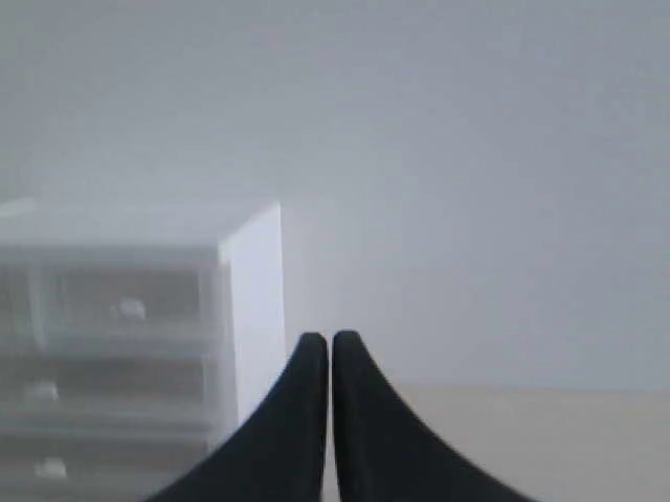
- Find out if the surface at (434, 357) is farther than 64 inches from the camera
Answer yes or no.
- no
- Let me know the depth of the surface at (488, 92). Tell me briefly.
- Looks like 24.3 inches.
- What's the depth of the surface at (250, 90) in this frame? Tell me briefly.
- Roughly 25.5 inches.
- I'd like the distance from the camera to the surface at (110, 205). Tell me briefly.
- About 27.4 inches from the camera.
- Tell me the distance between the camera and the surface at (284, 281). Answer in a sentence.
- Its depth is about 27.2 inches.
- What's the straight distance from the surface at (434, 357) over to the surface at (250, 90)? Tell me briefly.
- About 16.5 inches apart.
